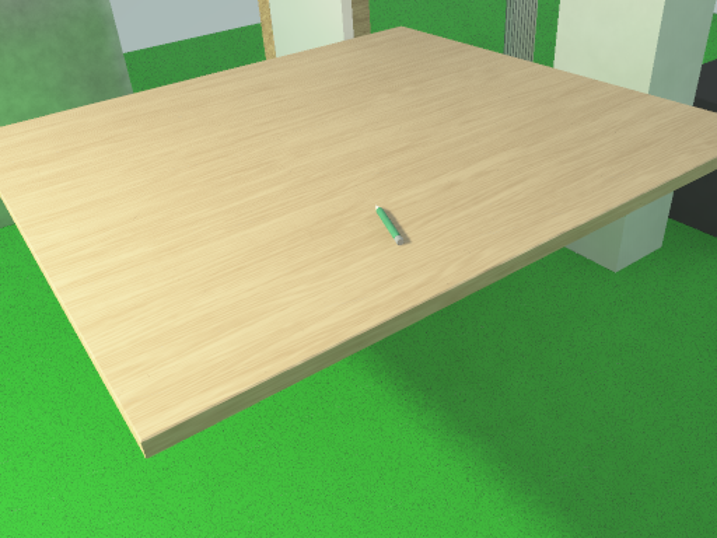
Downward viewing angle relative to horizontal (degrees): 34°
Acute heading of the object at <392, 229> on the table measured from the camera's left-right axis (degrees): 74°
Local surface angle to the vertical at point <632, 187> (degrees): 90°
